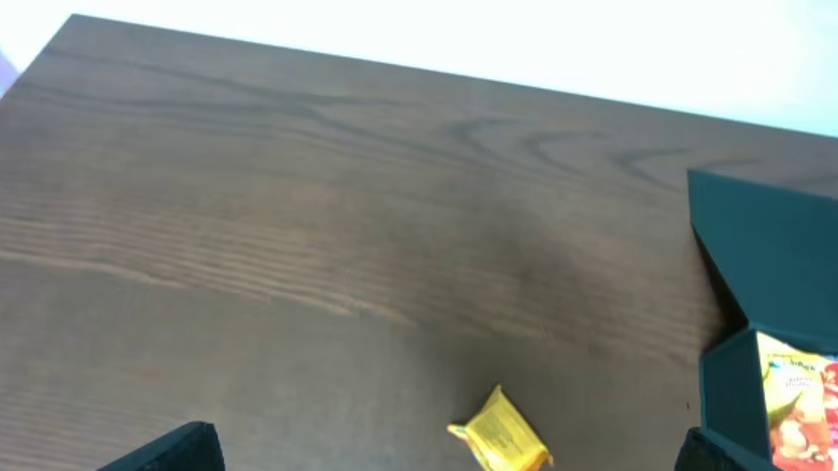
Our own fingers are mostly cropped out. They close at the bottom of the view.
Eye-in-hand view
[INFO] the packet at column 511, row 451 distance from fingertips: 12.5 in
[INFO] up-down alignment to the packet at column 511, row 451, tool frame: down 8.9 in
